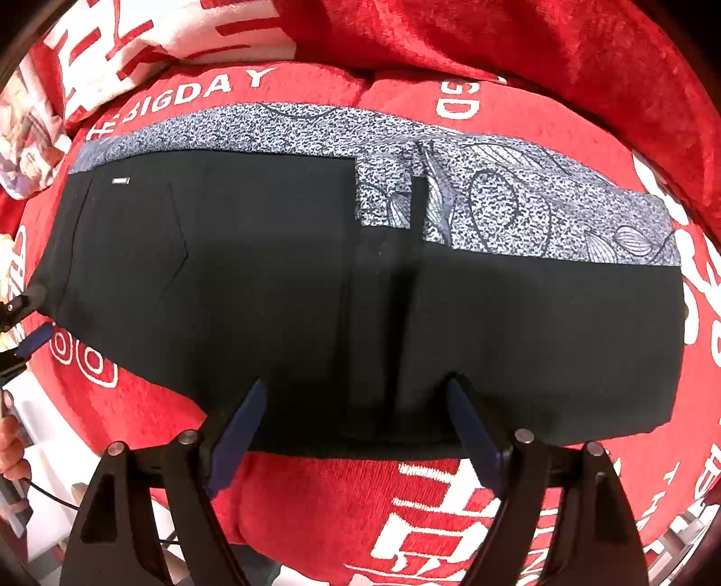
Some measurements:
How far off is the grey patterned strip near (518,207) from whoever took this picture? 4.8 inches
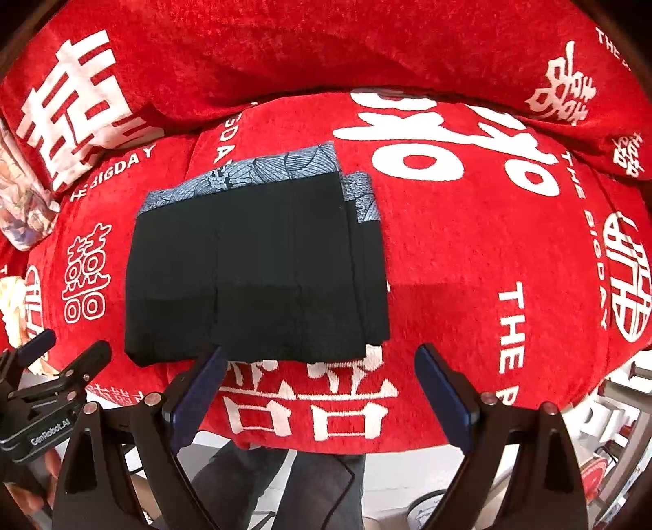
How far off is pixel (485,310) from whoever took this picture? 9.4 inches
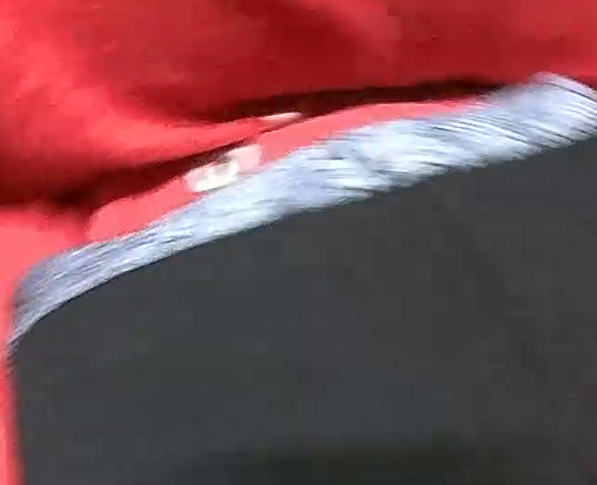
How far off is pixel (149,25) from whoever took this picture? 11.0 inches
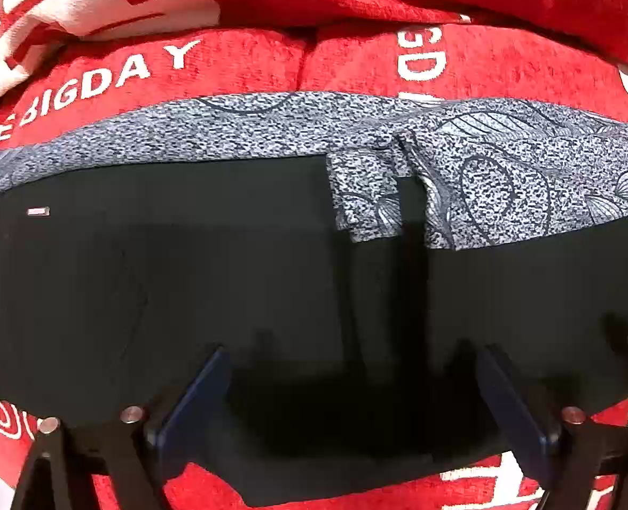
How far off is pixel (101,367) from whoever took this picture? 5.6 inches
